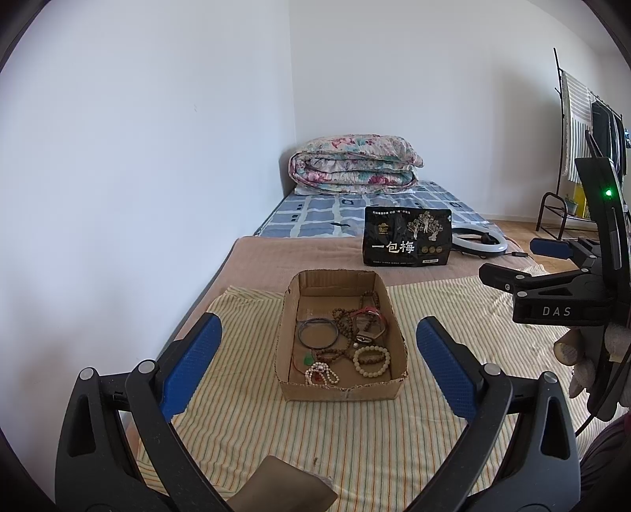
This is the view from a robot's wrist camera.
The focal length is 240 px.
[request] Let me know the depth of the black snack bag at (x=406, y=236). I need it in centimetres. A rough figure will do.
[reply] About 59 cm.
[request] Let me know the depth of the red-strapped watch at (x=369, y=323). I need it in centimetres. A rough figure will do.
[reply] About 42 cm.
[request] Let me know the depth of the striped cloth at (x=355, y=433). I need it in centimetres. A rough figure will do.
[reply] About 25 cm.
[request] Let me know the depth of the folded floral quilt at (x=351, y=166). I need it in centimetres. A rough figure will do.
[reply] About 127 cm.
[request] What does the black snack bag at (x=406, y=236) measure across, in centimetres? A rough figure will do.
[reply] About 15 cm.
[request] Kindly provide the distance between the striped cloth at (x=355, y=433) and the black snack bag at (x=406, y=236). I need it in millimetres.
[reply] About 470 mm.
